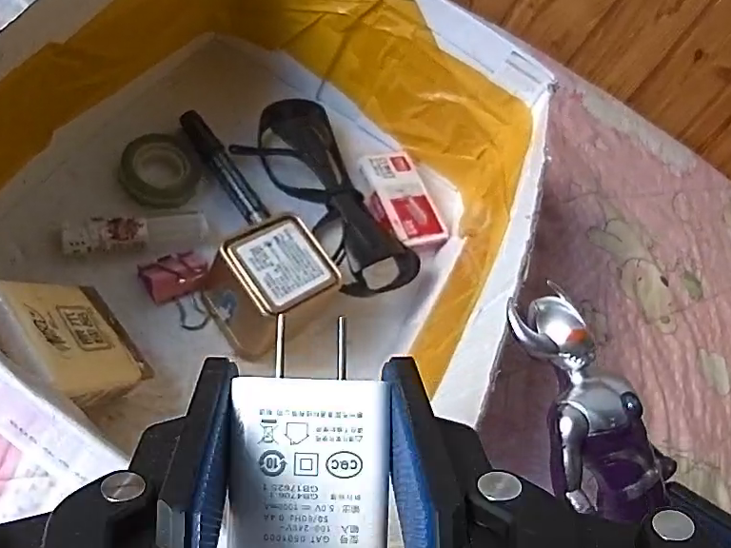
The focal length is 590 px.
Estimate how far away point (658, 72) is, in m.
0.565
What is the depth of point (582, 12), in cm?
54.4
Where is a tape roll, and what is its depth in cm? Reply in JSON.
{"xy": [158, 166], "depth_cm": 33.5}
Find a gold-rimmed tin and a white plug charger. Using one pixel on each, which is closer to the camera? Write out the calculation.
Gold-rimmed tin: pixel (279, 264), depth ~ 26.8 cm
White plug charger: pixel (307, 488), depth ~ 9.6 cm
Comparison: 9.6 < 26.8
Answer: white plug charger
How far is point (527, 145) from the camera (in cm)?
30.7
